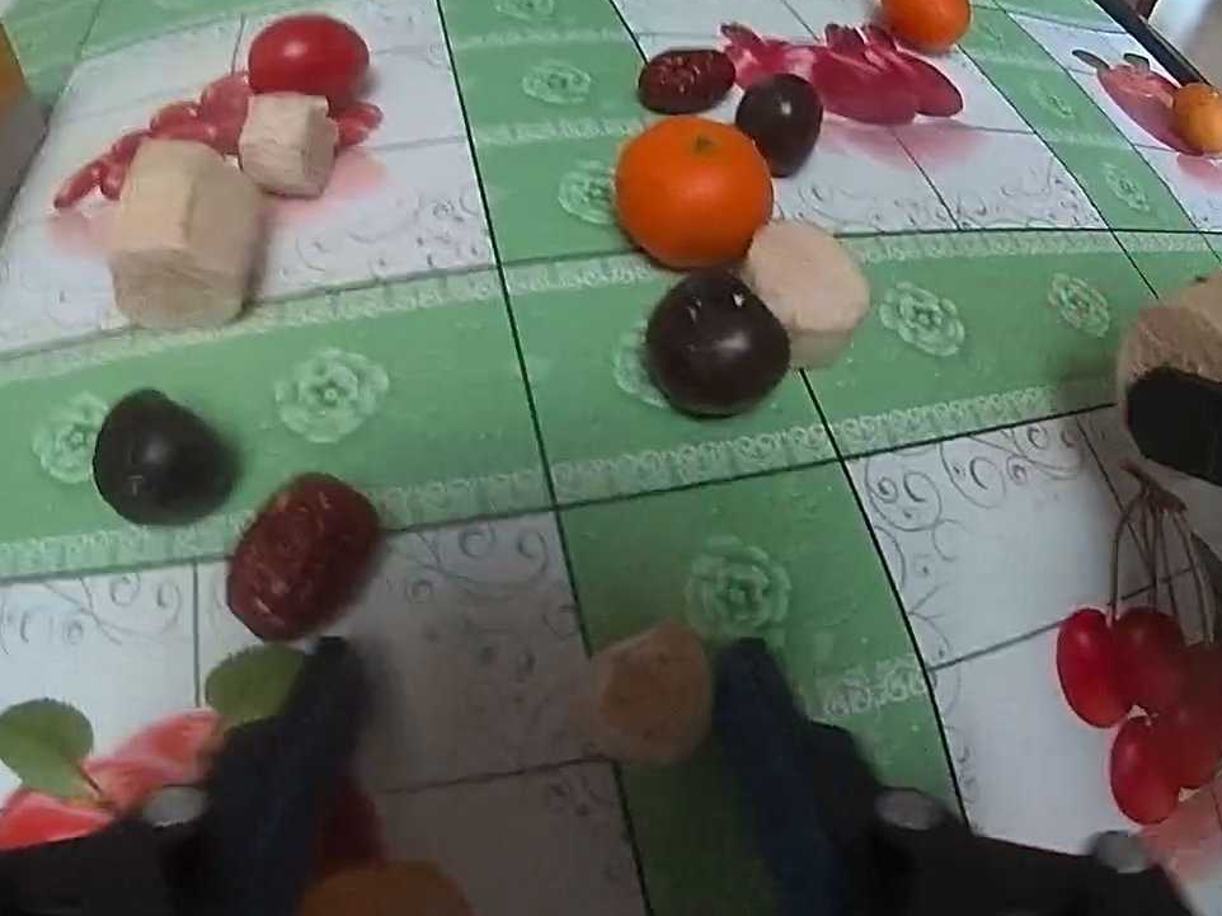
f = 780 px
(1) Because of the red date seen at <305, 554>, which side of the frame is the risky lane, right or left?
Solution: Left
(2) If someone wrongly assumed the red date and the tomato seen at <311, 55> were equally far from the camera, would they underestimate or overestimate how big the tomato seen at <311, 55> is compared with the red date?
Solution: Underestimate
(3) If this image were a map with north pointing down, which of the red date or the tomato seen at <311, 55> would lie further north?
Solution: The red date
